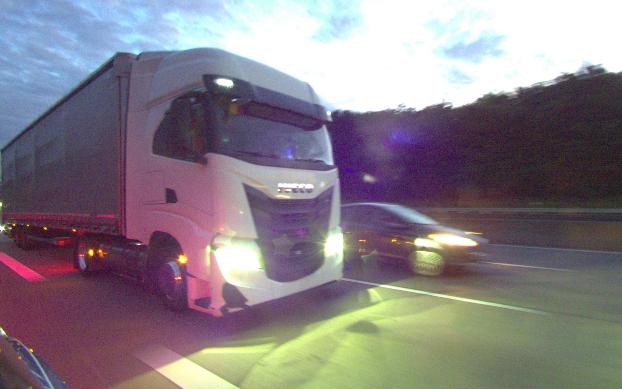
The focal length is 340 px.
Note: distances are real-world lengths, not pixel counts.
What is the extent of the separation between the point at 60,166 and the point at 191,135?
403 cm

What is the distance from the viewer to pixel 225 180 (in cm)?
626

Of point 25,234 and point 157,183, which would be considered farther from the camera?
point 25,234

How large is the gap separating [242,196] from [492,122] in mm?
36307

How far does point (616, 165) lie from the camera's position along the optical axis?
29.3 m

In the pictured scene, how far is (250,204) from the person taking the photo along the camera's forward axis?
667cm

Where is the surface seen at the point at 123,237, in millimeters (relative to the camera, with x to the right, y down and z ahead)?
(-3800, 851, 6884)

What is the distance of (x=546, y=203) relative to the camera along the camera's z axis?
32.0m

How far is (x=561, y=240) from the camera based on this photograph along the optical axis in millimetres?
10538

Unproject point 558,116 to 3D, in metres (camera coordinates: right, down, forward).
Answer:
(22.58, -6.92, 31.25)

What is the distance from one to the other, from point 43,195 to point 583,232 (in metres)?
15.5

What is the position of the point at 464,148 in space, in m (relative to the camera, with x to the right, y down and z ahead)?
(16.76, -4.83, 37.35)

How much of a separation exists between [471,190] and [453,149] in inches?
225

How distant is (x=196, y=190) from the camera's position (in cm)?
585

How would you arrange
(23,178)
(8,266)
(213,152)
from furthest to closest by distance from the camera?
(23,178)
(8,266)
(213,152)

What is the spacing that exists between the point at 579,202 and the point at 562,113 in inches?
318

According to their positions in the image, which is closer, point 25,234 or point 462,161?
point 25,234

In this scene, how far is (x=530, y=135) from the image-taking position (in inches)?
1281

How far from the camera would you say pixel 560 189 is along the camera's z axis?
32.0 m

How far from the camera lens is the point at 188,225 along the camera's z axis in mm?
5752

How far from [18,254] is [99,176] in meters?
7.40

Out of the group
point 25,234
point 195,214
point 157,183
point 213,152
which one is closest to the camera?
point 157,183

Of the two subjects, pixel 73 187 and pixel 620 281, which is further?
pixel 73 187
